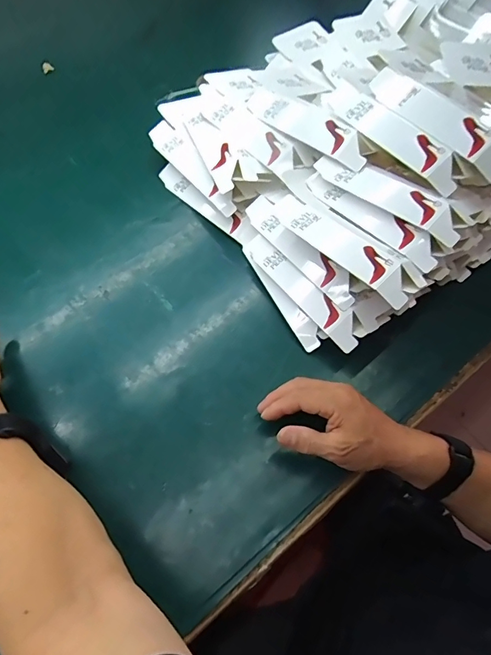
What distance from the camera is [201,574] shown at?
0.379m

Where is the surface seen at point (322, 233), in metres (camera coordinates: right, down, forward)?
(0.086, -0.103, 0.460)

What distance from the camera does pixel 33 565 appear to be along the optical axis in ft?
0.872

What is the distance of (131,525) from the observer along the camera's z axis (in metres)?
0.398

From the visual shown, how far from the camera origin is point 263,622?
0.490 m

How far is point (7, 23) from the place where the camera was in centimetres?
74.3

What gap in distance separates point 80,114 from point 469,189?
0.628 meters

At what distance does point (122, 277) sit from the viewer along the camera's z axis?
538 mm

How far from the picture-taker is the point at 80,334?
499 mm

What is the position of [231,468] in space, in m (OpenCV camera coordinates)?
(-0.015, 0.152, 0.425)

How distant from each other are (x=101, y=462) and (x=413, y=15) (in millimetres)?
817

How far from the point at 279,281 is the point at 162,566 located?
0.336 meters

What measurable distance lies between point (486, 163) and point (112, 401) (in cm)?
47.9

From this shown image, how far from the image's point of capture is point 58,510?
1.024 feet

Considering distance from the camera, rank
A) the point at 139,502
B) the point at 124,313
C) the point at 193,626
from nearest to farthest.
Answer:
the point at 193,626 < the point at 139,502 < the point at 124,313

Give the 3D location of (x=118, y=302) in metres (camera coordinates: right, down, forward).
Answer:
(-0.160, -0.029, 0.521)

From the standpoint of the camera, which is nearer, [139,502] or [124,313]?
[139,502]

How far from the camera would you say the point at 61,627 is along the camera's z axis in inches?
9.38

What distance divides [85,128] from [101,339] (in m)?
0.422

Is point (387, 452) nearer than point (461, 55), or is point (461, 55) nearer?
point (387, 452)

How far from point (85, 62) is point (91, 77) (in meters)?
0.024

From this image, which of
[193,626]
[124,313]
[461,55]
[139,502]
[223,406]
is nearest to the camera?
[193,626]

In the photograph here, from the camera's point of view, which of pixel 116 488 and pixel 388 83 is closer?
pixel 116 488
